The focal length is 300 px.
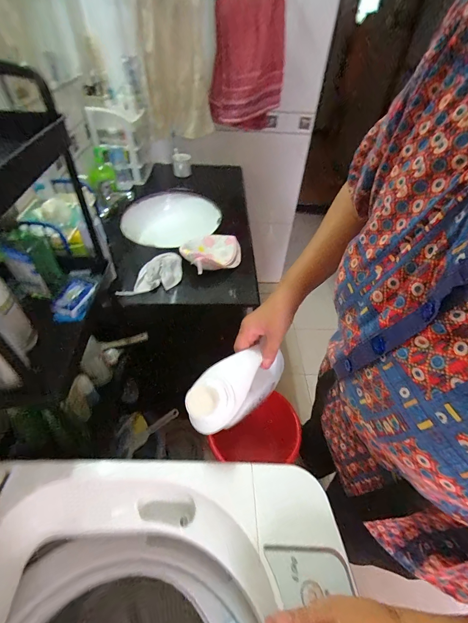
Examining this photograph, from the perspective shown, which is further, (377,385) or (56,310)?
(56,310)

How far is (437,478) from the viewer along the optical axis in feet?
0.719

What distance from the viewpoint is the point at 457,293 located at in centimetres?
19.2

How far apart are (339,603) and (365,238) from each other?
349mm

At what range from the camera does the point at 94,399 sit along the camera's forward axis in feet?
2.581

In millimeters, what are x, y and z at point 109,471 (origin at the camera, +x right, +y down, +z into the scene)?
(-156, 201, 371)

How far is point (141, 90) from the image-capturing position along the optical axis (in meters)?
1.231

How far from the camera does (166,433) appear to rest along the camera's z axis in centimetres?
105.5

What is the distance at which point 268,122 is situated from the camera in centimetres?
125.4

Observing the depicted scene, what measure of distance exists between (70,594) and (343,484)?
0.405m

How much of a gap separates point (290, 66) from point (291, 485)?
51.32 inches

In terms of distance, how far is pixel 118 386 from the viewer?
927 mm

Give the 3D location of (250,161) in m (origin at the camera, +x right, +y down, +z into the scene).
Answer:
(0.082, -0.737, 1.460)

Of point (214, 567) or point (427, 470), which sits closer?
point (427, 470)

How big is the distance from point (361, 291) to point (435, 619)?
30.3cm

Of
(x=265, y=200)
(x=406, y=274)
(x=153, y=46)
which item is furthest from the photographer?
(x=265, y=200)

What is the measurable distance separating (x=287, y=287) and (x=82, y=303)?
15.90 inches

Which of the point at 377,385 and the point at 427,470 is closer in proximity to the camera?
the point at 427,470

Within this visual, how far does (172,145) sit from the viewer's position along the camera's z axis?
1.388m

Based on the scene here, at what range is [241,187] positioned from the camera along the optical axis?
152.3 centimetres

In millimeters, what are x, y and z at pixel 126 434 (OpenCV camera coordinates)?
(-334, 383, 923)

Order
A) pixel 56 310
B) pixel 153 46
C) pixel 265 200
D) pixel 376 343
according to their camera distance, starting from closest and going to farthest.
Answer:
pixel 376 343 → pixel 56 310 → pixel 153 46 → pixel 265 200

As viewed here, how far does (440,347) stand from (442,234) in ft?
0.262
